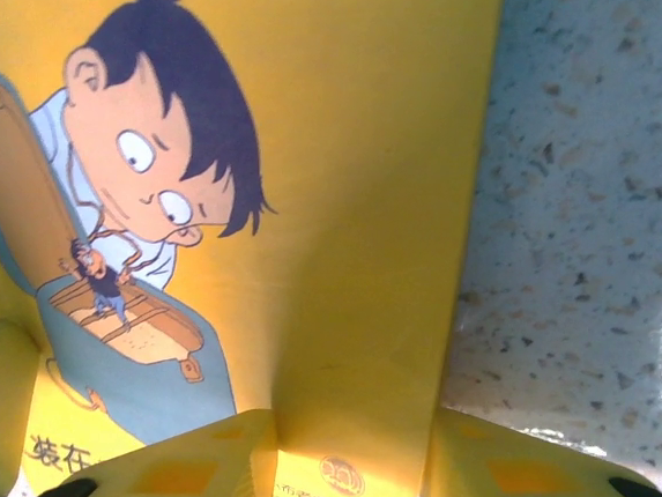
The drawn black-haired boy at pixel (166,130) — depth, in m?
Approx. 0.082 m.
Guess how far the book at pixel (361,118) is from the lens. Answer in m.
Approx. 0.071 m.
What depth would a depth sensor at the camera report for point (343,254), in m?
Approx. 0.080 m.
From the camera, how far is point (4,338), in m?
Approx. 0.114 m.
